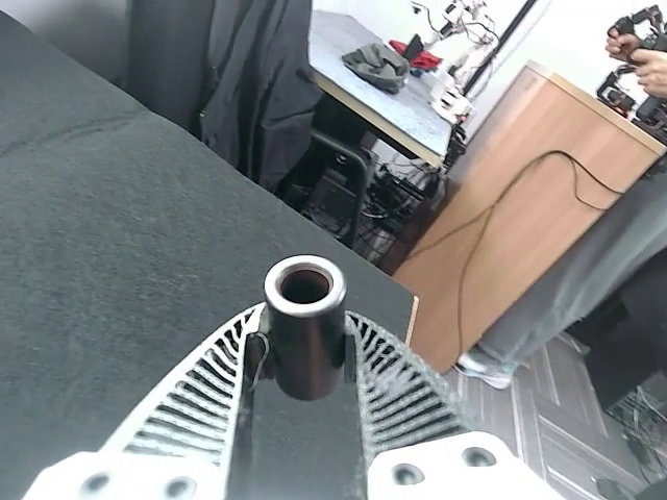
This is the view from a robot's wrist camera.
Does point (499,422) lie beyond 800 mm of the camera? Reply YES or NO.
YES.
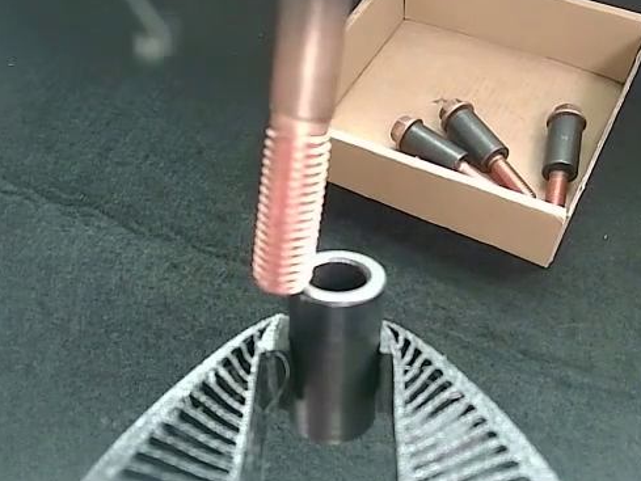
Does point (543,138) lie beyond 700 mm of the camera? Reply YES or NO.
NO.
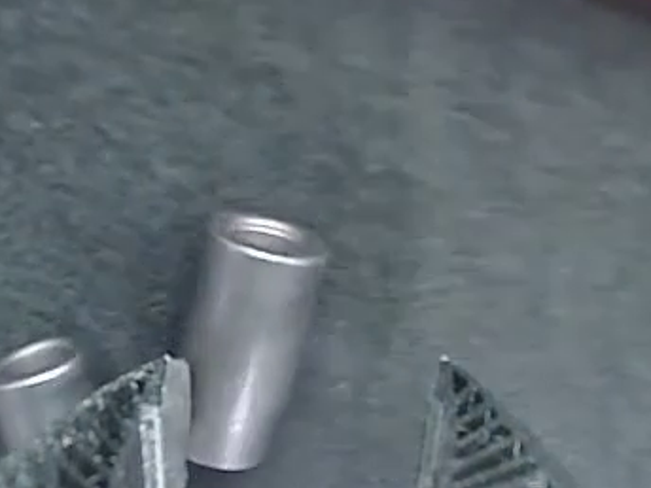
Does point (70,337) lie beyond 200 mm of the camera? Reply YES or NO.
NO.
